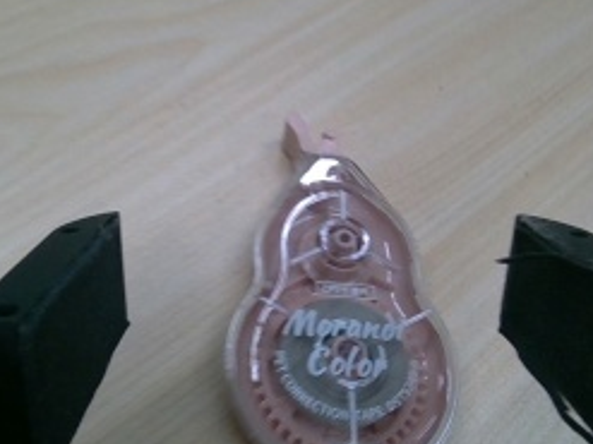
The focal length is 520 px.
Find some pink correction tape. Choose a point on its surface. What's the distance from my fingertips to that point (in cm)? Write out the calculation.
Where the fingertips would meet: at (313, 253), depth ≈ 11.4 cm
Pink correction tape: at (337, 351), depth ≈ 10.9 cm
Forward = object depth − fingertip depth = 10.9 − 11.4 = -0.5 cm
Right of the fingertips ≈ 0.5 cm
Down from the fingertips ≈ 2.0 cm
Distance = √(forward² + right² + down²) = √((-0.5)² + 0.5² + 2.0²) = 2.1 cm
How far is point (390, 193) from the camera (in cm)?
15.6
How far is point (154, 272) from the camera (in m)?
0.135
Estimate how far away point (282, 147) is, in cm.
16.0
